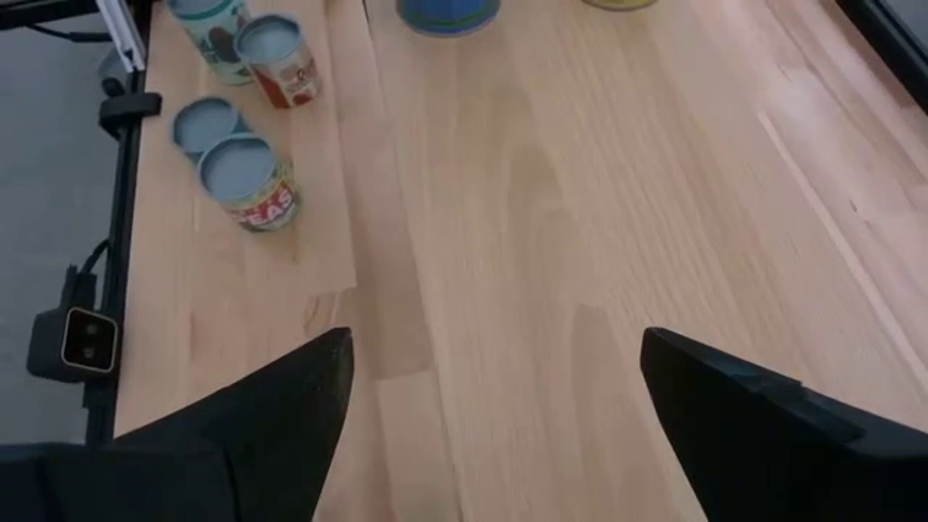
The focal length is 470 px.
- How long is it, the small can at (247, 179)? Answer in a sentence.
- That's around 8.3 centimetres.
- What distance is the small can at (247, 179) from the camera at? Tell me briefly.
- Depth: 37.0 centimetres.
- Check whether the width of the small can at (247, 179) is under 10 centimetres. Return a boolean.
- True
